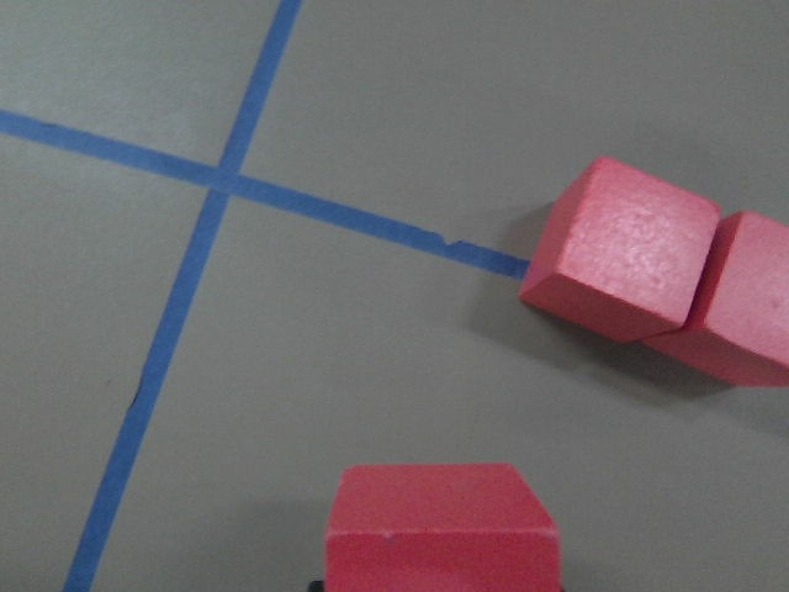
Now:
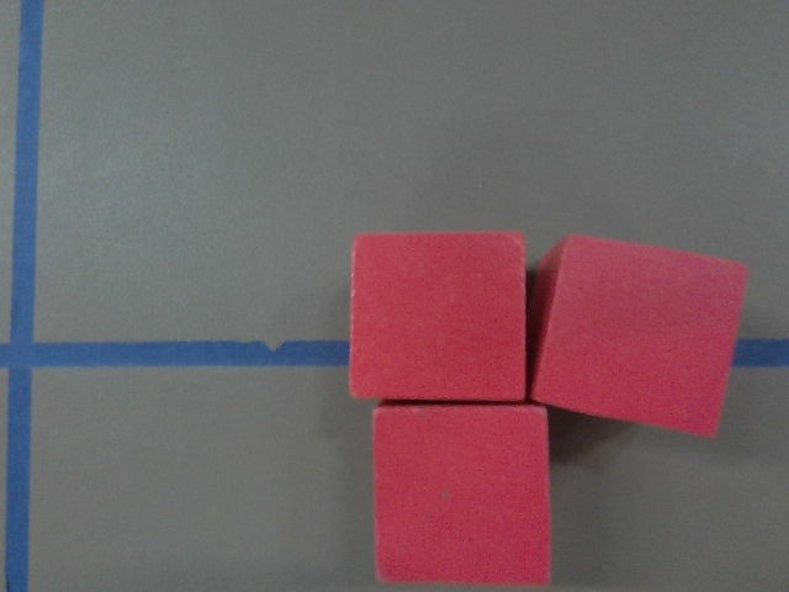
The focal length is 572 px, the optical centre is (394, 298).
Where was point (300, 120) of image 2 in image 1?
[490, 99]
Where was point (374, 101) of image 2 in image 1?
[557, 105]
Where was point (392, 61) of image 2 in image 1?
[580, 78]
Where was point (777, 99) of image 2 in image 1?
out of view
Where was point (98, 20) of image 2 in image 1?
out of view
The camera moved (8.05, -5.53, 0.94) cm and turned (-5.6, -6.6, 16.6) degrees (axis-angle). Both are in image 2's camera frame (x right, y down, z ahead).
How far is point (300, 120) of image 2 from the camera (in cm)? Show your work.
Match in image 1: (490, 99)
Lens distortion: small
Without the rotation = (490, 99) rotated by (5.6, 6.6, -16.6) degrees = (490, -1)
Disparity in x = 490 - 300 = 190 px
Pixels from centre = 490 - 394 = 96 px
Depth = (focal length · move right - pixels from centre · move ahead) / disparity = (572 · 8.05 - 96 · 0.94) / 190 = (4604.6 - 90.24) / 190 = 4514.36 / 190 = 23.8 cm
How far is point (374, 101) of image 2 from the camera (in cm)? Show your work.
Match in image 1: (557, 105)
Lens distortion: small
Without the rotation = (557, 105) rotated by (5.6, 6.6, -16.6) degrees = (562, -20)
Disparity in x = 562 - 374 = 188 px
Pixels from centre = 562 - 394 = 168 px
Depth = (focal length · move right - pixels from centre · move ahead) / disparity = (572 · 8.05 - 168 · 0.94) / 188 = (4604.6 - 157.92) / 188 = 4446.68 / 188 = 23.7 cm
